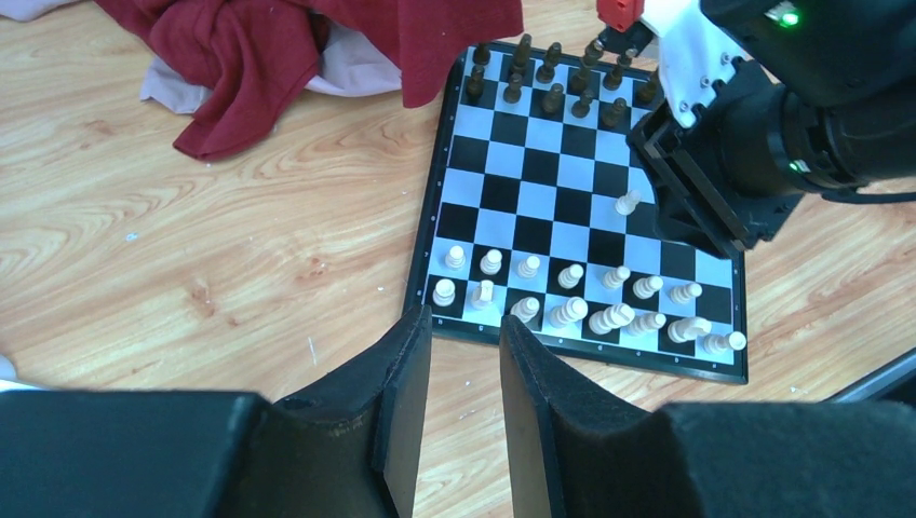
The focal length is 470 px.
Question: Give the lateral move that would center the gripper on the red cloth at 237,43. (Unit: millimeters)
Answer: left by 173

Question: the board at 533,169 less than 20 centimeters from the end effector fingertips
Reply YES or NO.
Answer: NO

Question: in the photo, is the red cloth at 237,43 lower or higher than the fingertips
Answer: higher

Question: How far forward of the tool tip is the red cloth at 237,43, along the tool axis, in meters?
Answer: 0.257

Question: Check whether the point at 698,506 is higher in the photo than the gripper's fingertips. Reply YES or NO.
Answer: NO

